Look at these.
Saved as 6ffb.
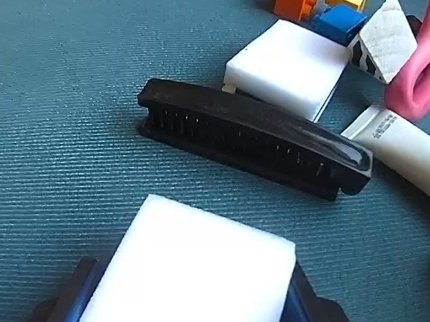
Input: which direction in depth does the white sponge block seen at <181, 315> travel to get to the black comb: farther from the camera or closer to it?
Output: Farther
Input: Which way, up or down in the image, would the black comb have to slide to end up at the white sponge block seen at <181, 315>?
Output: Down
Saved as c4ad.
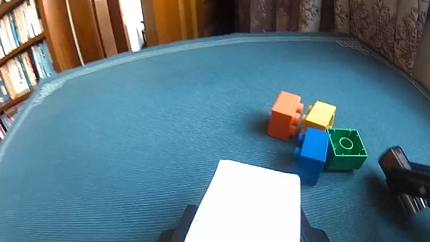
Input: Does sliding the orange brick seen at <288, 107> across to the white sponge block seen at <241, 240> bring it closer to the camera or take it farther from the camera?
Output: Closer
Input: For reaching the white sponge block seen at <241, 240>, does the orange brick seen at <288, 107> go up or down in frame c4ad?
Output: Down
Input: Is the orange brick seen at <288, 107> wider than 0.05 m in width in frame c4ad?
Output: No
